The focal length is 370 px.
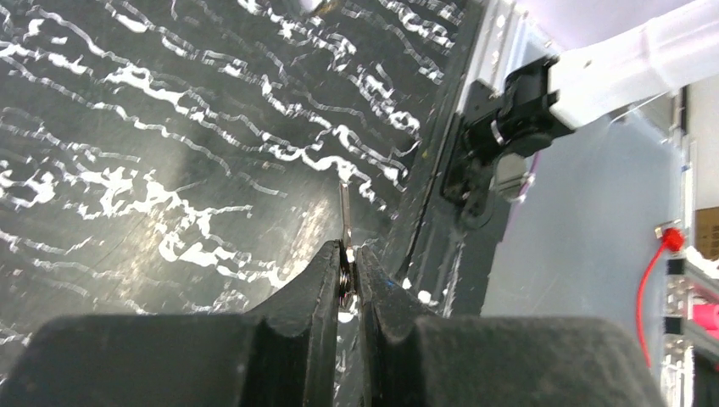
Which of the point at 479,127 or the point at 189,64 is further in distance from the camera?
the point at 479,127

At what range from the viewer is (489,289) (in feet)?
1.569

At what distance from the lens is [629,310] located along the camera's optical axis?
59.0 centimetres

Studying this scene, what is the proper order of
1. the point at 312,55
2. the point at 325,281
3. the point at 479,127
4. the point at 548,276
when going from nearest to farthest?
the point at 325,281
the point at 312,55
the point at 479,127
the point at 548,276

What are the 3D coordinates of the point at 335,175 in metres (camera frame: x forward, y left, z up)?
(0.419, 0.020, 0.036)

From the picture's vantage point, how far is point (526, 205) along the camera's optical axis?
53.8 cm

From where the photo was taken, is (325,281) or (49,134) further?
(49,134)

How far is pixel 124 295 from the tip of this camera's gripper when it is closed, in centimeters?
26.1

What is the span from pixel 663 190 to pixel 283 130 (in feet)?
2.450

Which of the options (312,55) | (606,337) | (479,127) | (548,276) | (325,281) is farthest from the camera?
(548,276)

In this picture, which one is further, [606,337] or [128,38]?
[128,38]

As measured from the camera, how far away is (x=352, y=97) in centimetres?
45.0

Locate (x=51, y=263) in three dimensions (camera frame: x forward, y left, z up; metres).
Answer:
(0.296, 0.247, -0.046)

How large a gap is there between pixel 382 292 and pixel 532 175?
0.534 metres

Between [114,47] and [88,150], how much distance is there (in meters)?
0.107

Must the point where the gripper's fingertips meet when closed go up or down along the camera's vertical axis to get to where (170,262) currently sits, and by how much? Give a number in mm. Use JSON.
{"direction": "down", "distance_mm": 33}

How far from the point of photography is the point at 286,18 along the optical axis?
0.434 meters

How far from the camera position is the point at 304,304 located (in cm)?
8.5

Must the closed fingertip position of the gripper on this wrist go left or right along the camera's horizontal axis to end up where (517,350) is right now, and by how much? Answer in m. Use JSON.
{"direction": "right", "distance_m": 0.017}

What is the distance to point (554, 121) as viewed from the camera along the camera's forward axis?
0.383 m

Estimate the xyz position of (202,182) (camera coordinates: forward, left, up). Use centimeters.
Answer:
(35.7, 14.7, 2.4)

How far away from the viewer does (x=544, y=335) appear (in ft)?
0.108

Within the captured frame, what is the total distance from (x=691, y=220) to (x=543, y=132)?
1.929ft

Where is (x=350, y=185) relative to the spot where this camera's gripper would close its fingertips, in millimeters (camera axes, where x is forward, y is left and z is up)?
(276, 0, 43)

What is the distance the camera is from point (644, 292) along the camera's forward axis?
0.616 m

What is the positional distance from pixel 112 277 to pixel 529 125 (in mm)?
436

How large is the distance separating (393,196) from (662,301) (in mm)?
554
